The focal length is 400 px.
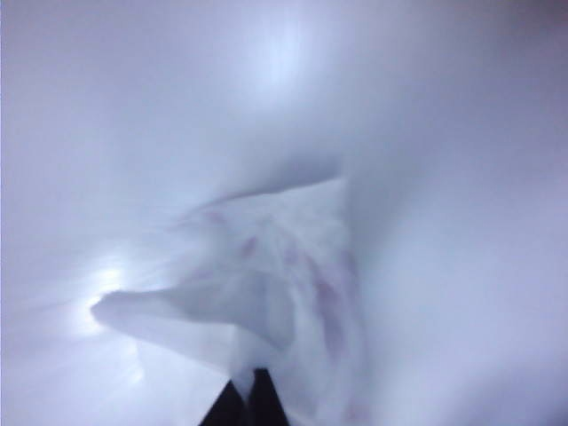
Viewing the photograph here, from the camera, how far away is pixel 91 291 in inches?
6.61

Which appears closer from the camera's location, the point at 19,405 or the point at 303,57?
the point at 303,57

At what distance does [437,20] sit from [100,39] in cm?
10.6

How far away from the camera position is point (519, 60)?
0.425ft

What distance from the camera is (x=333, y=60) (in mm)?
131

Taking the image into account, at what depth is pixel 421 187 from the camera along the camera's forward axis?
5.83 inches

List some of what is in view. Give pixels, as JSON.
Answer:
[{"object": "wet wipes", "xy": [266, 285]}]

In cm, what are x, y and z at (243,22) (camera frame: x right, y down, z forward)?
(-1.4, -5.9, 12.7)

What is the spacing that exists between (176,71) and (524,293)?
15.5cm

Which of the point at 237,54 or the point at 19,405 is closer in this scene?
the point at 237,54

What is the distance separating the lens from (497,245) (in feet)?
0.508

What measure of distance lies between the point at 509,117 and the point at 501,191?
0.087 ft

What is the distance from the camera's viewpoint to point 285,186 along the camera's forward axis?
153 millimetres

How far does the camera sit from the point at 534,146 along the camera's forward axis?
0.141 m

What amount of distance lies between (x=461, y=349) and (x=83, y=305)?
0.159m

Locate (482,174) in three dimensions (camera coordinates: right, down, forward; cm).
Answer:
(6.9, -1.3, 14.5)

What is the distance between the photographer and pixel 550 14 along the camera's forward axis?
0.404 ft
